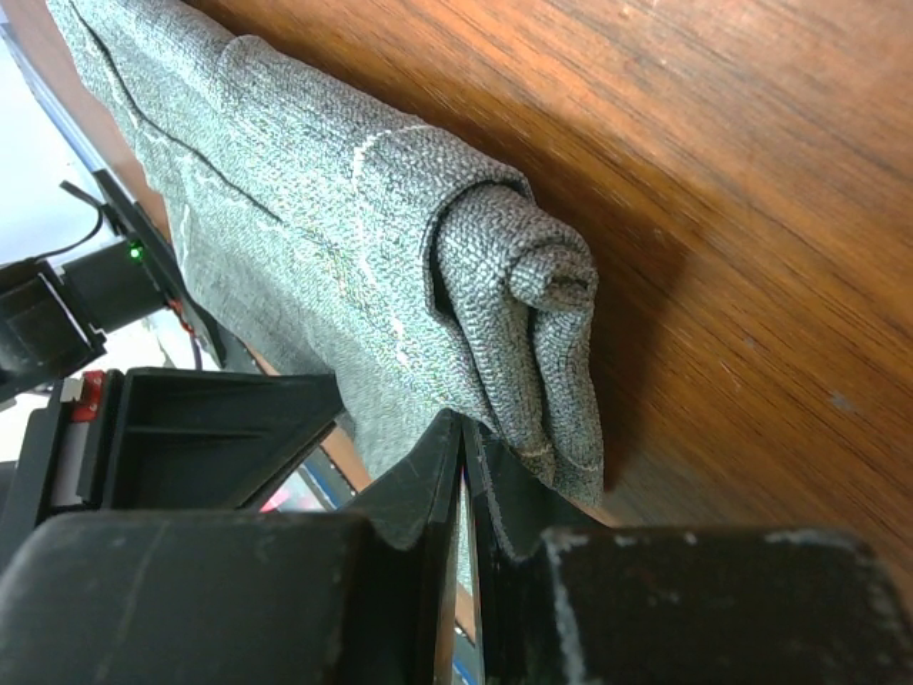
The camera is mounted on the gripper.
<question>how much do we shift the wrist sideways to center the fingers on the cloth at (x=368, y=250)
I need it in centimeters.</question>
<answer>Left: 1.7cm</answer>
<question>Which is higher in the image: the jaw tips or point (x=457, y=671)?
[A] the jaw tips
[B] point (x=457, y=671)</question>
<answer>[A] the jaw tips</answer>
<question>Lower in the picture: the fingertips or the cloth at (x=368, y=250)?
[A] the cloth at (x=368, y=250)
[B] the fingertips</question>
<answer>[B] the fingertips</answer>
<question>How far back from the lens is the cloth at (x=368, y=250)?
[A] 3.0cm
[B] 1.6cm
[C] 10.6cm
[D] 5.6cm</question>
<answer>[C] 10.6cm</answer>
